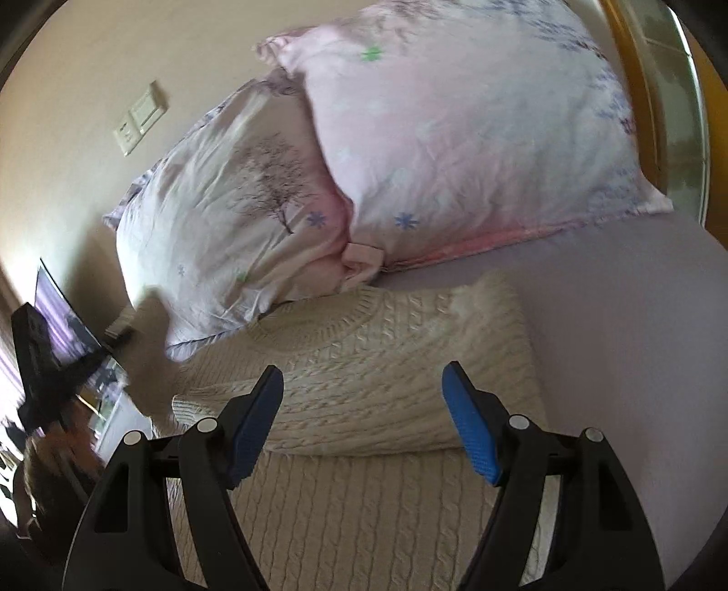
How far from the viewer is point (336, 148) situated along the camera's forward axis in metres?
0.292

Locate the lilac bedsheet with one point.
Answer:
(637, 318)

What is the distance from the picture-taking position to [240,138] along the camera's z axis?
11.61 inches

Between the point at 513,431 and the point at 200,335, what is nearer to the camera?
the point at 513,431

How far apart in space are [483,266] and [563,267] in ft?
0.310

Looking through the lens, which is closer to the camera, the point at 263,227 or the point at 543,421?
the point at 543,421

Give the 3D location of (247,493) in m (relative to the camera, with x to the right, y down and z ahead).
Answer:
(-0.104, 0.177, 0.190)

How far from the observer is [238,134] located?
0.964ft

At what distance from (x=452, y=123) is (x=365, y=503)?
0.325 meters

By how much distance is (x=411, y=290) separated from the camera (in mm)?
315

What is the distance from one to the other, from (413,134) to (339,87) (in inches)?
4.29

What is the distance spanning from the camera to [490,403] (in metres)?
0.082

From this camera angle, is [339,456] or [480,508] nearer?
[480,508]

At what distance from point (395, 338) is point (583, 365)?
0.573ft

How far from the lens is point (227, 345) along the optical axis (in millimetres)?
388

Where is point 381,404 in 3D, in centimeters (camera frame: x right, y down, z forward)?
(1.4, 8.9, 21.7)

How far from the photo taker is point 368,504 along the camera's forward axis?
15.4 cm

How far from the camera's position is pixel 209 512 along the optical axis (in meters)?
0.040

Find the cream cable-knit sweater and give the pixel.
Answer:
[364,364]
